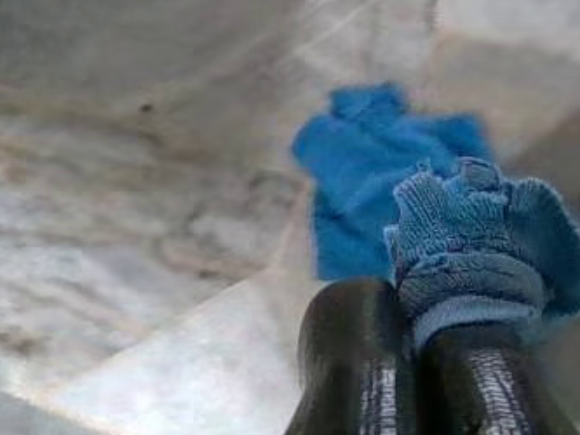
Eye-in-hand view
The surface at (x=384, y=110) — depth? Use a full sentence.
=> Relative to the camera, the surface at (x=384, y=110) sits at a depth of 65.2 centimetres.
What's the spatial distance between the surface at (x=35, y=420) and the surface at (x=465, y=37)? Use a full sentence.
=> The segment joining the surface at (x=35, y=420) and the surface at (x=465, y=37) has a length of 58.4 centimetres.
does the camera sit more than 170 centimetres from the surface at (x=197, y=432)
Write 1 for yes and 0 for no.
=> 0
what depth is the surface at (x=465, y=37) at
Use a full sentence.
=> Seen from the camera, the surface at (x=465, y=37) lies at a depth of 64.1 centimetres.
